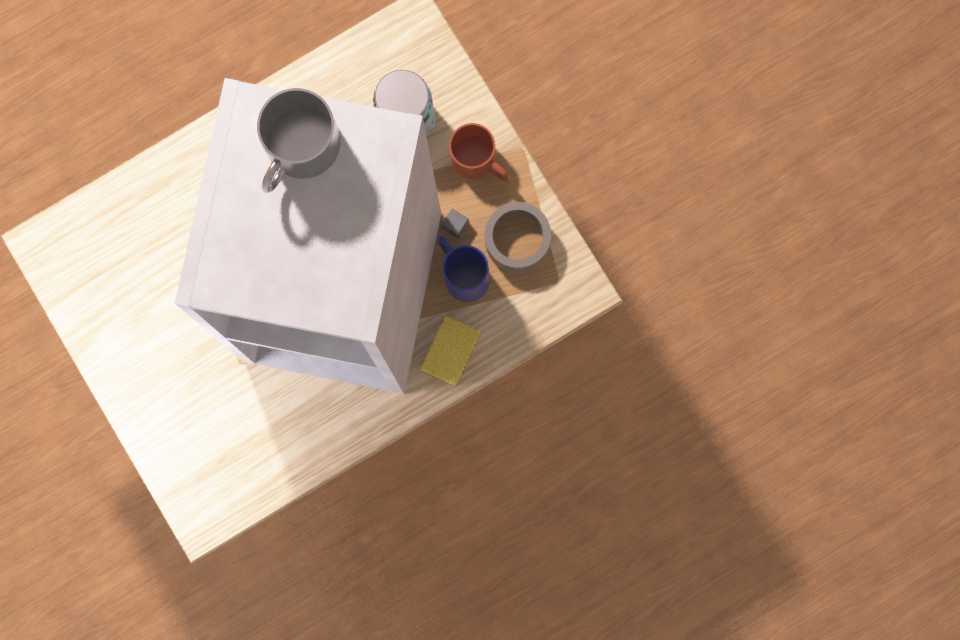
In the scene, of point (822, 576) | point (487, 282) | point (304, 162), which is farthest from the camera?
point (822, 576)

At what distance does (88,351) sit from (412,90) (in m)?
0.633

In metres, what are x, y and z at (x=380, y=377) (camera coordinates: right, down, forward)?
(-0.149, 0.086, 2.870)

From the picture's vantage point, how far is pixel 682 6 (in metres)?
3.627

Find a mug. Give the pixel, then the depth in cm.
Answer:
(297, 136), 232.2 cm

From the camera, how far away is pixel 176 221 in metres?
2.928

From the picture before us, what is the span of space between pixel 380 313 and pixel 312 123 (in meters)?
0.247

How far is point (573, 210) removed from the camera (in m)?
3.576

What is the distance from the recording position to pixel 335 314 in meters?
2.294

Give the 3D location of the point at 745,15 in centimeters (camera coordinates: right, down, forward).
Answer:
(50.2, -57.6, 362.3)

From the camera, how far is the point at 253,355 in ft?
9.359

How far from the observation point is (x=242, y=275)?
230.3 cm

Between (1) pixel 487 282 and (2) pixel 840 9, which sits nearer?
(1) pixel 487 282

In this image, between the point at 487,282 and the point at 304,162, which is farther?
the point at 487,282

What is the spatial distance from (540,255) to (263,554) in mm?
957

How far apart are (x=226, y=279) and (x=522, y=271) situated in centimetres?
70.0

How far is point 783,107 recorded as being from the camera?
141.59 inches

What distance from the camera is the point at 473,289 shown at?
279.3 cm
